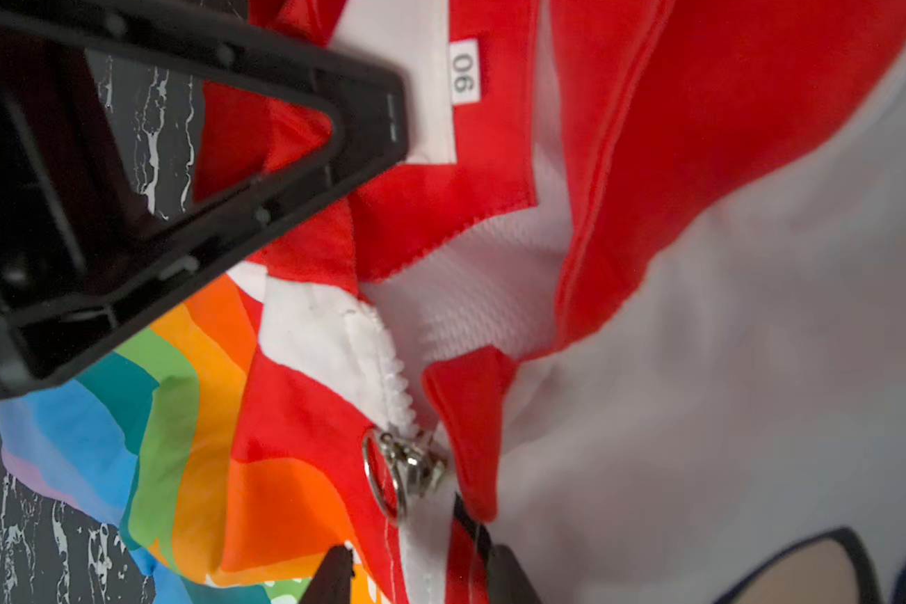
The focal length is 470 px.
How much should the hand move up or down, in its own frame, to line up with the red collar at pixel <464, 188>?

up by 65 millimetres

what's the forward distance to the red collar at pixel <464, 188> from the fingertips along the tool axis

approx. 32 millimetres

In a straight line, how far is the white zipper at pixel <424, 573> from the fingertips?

approx. 6 millimetres

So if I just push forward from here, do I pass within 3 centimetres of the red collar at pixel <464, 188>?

no

